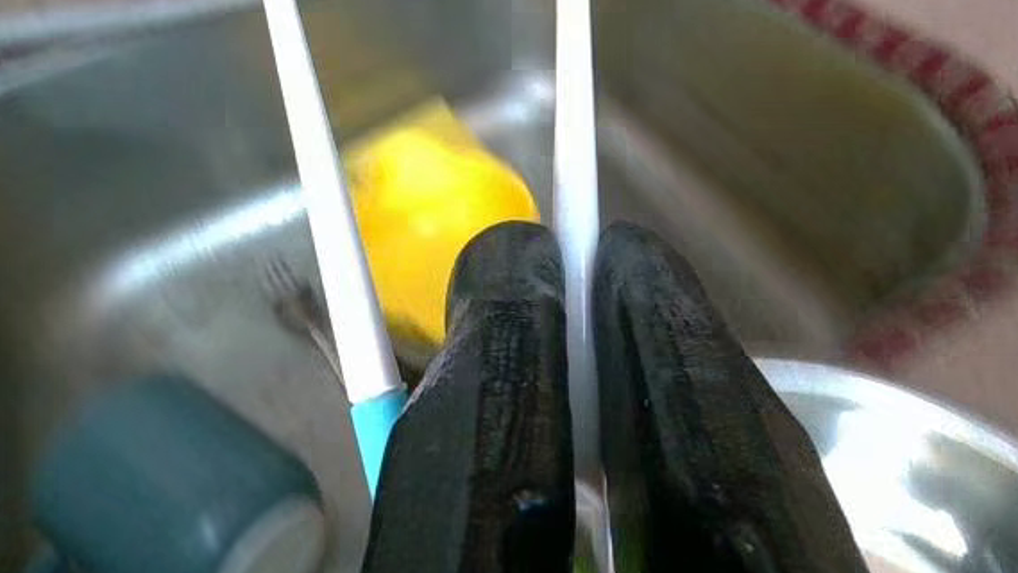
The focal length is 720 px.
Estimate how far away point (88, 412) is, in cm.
29.5
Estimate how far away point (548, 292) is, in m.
0.078
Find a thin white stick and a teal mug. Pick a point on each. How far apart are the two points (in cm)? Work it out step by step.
Thin white stick: pixel (355, 310), depth ≈ 10.3 cm
Teal mug: pixel (176, 516), depth ≈ 27.0 cm
Difference across the image ≈ 14.8 cm
Depth difference = 27.0 - 10.3 = 16.7 cm
Distance = sqrt(difference across the image^2 + depth difference^2) = sqrt(14.8^2 + 16.7^2) = 22.3 cm
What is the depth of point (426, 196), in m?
0.402
